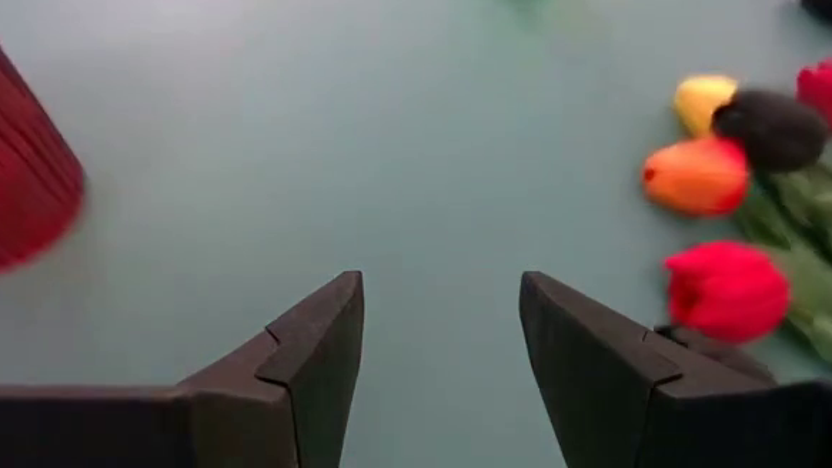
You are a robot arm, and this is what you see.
**Question:** How big is the gap between the gripper tips and the red vase?
**Answer:** 11.7 centimetres

**Question:** need to line the fingers up with the red flower @ column 727, row 283, which way, left or right?
**Answer:** Right

**Question:** How far ahead along the tool axis is the red flower @ column 727, row 283 from the TCP?
**Answer:** 7.4 centimetres

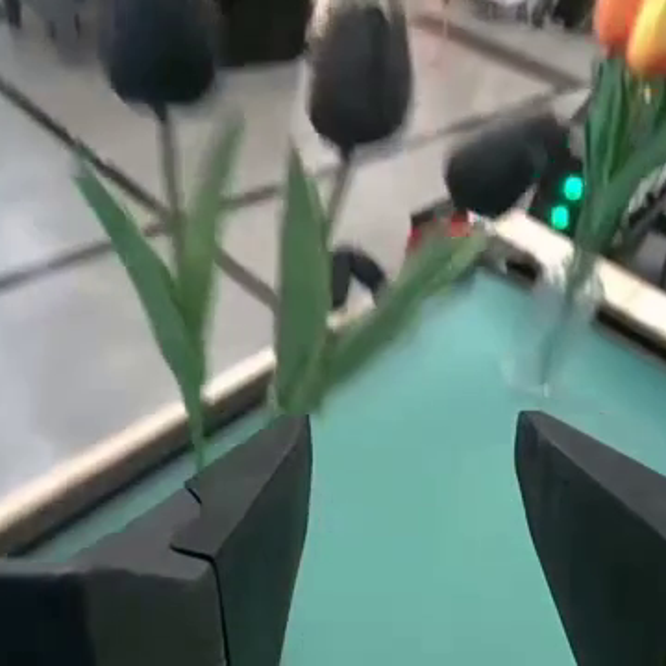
**Question:** How big is the gap between the gripper tips and the yellow-orange tulip @ column 661, row 34?
**Answer:** 34.8 centimetres

**Question:** need to line the fingers up with the black flower @ column 359, row 89, which way, left or right?
**Answer:** Left

**Question:** How far ahead along the tool axis is the black flower @ column 359, row 89 from the TCP?
**Answer:** 9.7 centimetres

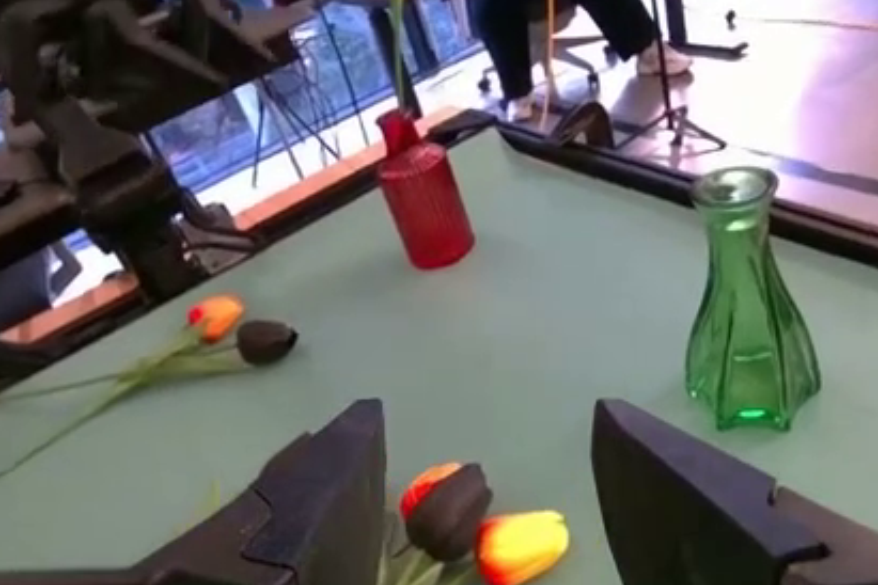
**Question:** How big is the gap between the gripper tips and the red vase?
**Answer:** 44.6 centimetres

**Question:** need to line the fingers up with the orange flower @ column 522, row 541, which way, left or right?
**Answer:** Right

**Question:** How far ahead along the tool axis is the orange flower @ column 522, row 541 from the TCP?
**Answer:** 16.1 centimetres

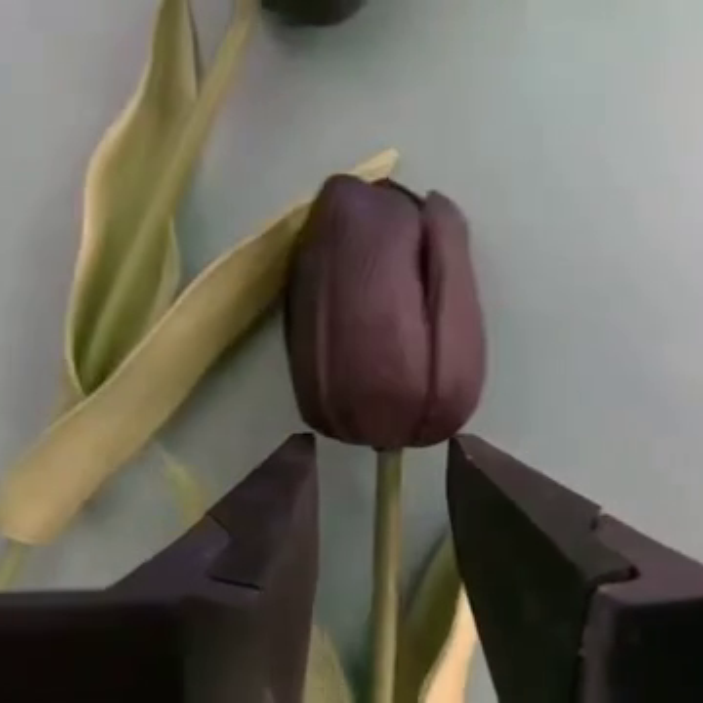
**Question:** How big is the gap between the gripper tips and the bud @ column 383, row 301?
**Answer:** 2.9 centimetres

